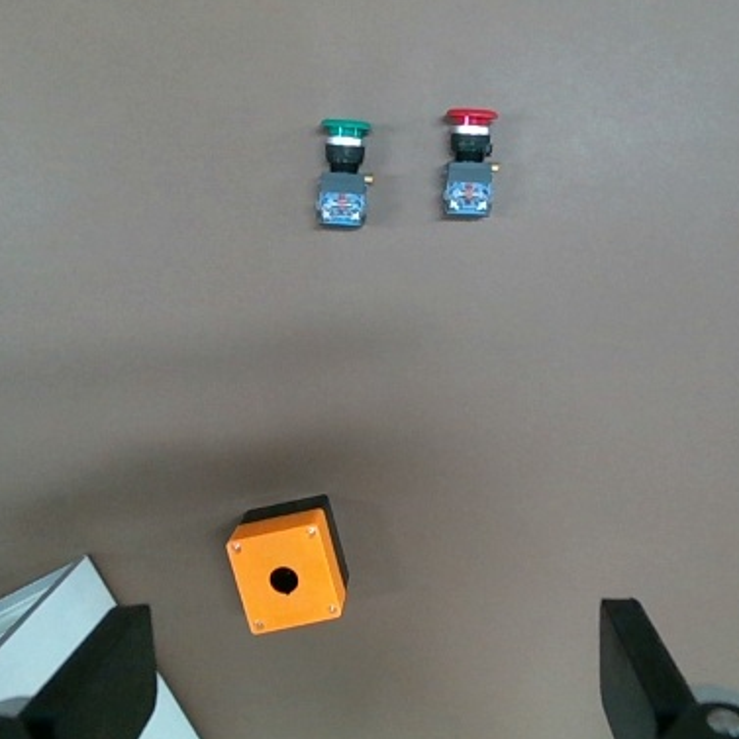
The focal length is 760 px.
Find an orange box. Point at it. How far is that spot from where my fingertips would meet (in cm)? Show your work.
Where the fingertips would meet: at (378, 614), depth: about 16.4 cm
Orange box: at (287, 555), depth: about 57.2 cm
Forward = object depth - fingertip depth = 57.2 - 16.4 = 40.8 cm
Right of the fingertips: about -9.6 cm
Down from the fingertips: about 10.5 cm
Total distance = sqrt(forward^2 + right^2 + down^2) = sqrt(40.8^2 + (-9.6)^2 + 10.5^2) = 43.2 cm
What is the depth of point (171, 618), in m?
0.65
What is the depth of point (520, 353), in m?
0.61
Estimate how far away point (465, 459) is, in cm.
62.4
